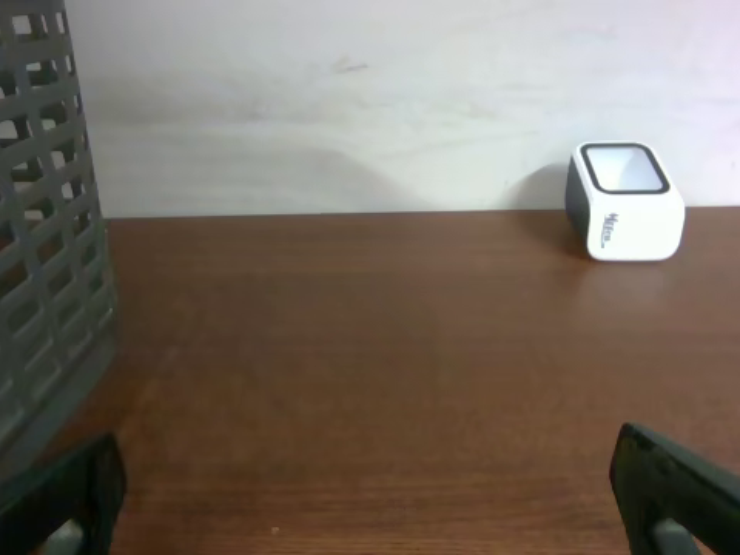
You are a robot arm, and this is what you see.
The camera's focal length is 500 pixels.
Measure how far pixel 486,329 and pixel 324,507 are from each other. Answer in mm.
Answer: approx 200 mm
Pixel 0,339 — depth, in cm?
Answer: About 25.6 cm from the camera.
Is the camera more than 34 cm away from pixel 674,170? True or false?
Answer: True
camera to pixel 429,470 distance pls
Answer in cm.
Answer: Somewhere near 29.1 cm.
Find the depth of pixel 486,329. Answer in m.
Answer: Depth: 0.409 m.
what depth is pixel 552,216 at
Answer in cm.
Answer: The camera is 59.4 cm from pixel 552,216.
